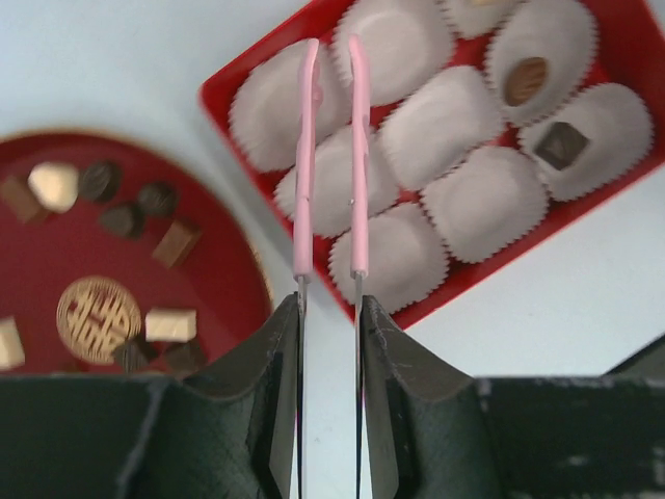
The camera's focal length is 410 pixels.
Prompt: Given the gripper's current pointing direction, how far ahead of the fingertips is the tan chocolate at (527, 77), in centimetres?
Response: Looks like 19.1 centimetres.

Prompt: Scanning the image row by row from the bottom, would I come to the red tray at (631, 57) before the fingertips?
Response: No.

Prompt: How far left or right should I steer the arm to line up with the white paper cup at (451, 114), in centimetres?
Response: It's 8.5 centimetres right.

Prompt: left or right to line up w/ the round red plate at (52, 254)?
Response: From what I can see, left.

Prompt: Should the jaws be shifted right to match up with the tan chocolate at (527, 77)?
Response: Yes.

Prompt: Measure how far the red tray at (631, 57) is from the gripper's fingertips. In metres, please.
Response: Around 0.262 metres, I'd say.

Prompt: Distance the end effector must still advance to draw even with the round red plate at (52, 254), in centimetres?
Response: About 12.4 centimetres along the axis.

